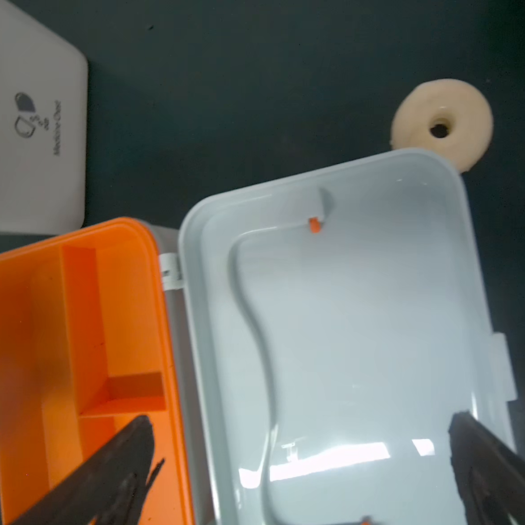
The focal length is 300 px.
1. How much more forward travel do the fingers need to be level with the lid located at (x=346, y=341) (mm)? Roughly is fine. Don't use digits.
Seventy-nine millimetres
2. how far left-right is the lid located at (x=346, y=341) relative to the hand
Give it in mm. Roughly is fine. Don't use digits.
Right: thirty millimetres
